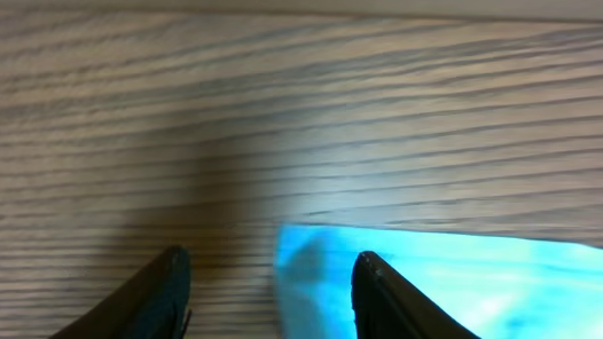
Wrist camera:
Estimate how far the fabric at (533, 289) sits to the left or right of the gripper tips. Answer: 9.3 centimetres right
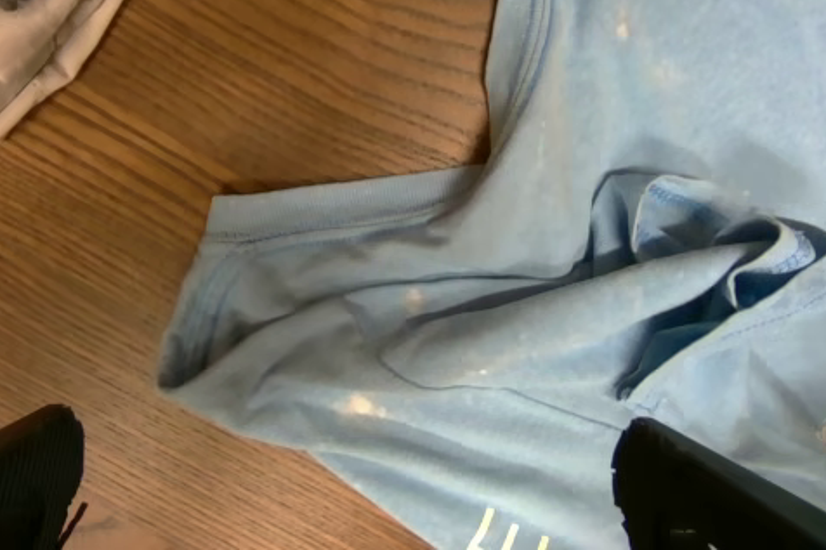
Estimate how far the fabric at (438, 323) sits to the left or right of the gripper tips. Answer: 3.5 centimetres right
